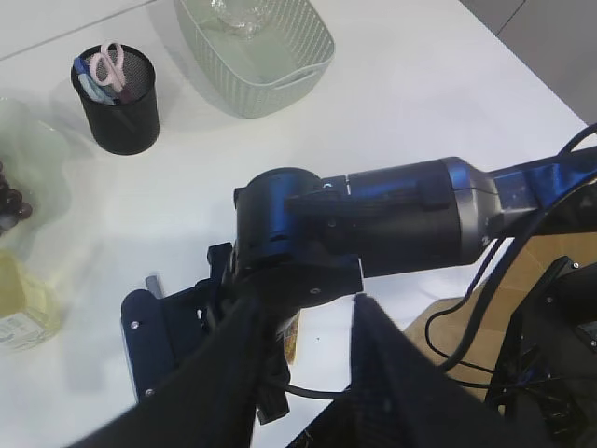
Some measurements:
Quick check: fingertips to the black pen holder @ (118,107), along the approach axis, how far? approx. 383 mm
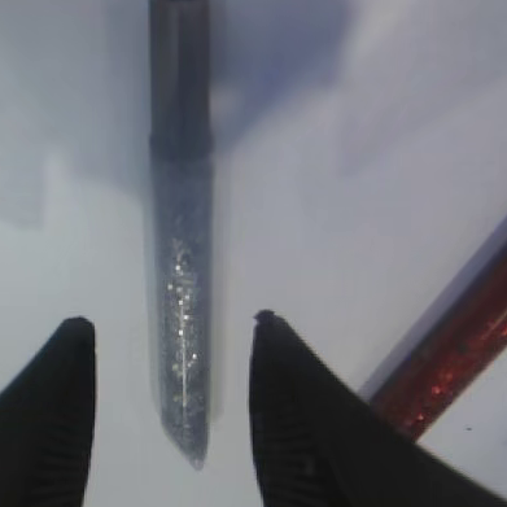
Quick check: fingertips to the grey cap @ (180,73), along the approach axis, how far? approx. 30 mm
